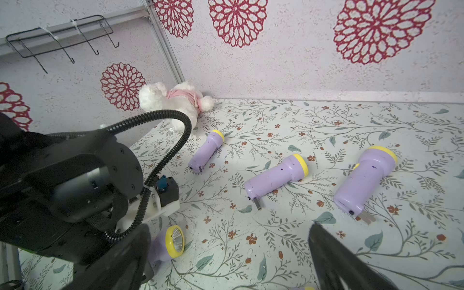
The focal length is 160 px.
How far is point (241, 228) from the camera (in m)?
0.284
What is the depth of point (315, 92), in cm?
53.3
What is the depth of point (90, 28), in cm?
51.9
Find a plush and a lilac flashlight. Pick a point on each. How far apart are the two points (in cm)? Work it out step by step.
Plush: at (182, 99), depth ≈ 58.4 cm
Lilac flashlight: at (377, 160), depth ≈ 26.4 cm
Gap in the image plane ≈ 44.6 cm
Depth gap = 58.4 - 26.4 = 32.0 cm
Straight-line distance = √(gap in the image plane² + depth gap²) = √(44.6² + 32.0²) = 54.9 cm
